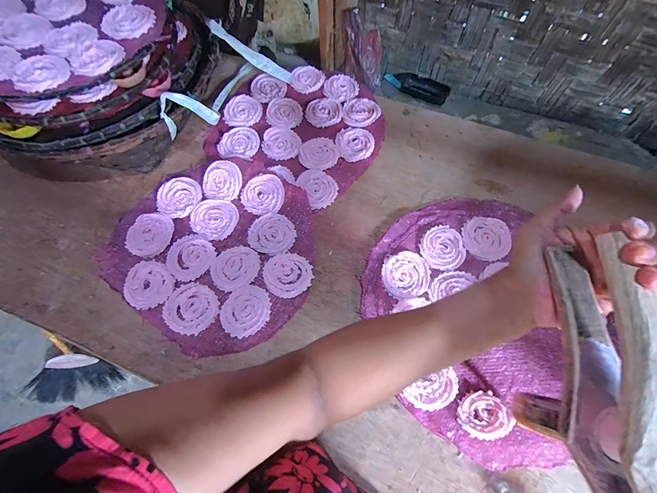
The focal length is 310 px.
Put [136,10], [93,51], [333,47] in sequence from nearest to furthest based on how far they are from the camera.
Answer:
1. [93,51]
2. [136,10]
3. [333,47]

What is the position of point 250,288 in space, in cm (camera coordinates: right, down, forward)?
(-12.0, 6.5, 47.1)

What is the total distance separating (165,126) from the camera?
20.05 inches

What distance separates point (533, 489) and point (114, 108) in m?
0.780

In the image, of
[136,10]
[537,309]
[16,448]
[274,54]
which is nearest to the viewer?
[16,448]

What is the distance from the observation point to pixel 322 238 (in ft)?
1.678

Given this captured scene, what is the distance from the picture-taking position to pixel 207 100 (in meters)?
0.635

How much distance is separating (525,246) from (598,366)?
0.349 ft

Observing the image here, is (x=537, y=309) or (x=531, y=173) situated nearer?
(x=537, y=309)

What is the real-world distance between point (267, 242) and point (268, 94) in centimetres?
33.3

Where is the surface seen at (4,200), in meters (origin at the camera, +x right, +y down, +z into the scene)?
(-0.570, -0.081, 0.537)

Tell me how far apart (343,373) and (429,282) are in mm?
236

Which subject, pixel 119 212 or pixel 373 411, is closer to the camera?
pixel 373 411

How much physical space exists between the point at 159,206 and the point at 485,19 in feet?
2.345

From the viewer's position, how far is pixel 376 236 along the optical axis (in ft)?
1.688

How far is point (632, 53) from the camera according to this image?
573mm

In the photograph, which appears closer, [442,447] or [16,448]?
[16,448]

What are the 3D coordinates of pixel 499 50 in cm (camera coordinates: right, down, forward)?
(35.6, -40.9, 65.4)

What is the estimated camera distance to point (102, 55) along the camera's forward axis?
463 mm

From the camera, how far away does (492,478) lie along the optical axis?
37.7 centimetres

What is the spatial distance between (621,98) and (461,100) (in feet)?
0.992

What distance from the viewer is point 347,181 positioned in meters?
0.554

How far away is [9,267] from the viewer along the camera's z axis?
19.42 inches
